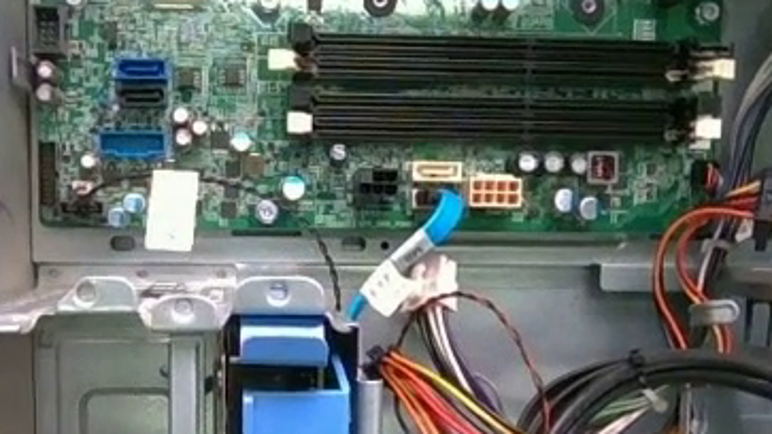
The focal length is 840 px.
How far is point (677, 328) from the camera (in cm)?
29.9
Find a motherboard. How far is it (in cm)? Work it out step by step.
Pixel: (317, 5)
Opposite edges: (32, 18), (719, 18)
Size in the image = 719 − 32 = 687 px
True size ≈ 24.4 cm
Distance from the camera = focal length × true size ÷ size in the image = 840 × 24.4 ÷ 687 = 29.8 cm
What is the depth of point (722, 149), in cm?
30.9
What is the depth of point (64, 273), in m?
0.31
